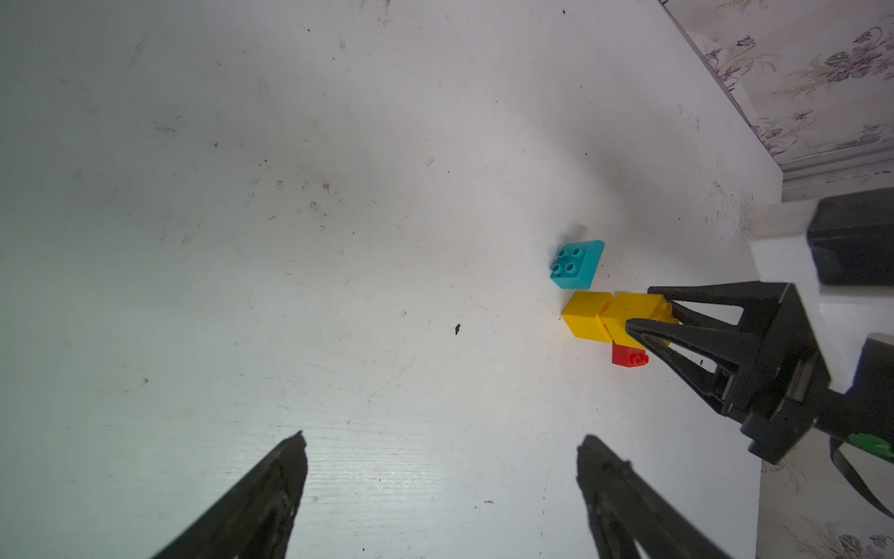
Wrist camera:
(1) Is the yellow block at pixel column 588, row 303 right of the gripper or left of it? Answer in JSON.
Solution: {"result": "right"}
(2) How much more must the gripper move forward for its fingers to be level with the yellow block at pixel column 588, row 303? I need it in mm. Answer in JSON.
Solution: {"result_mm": 194}
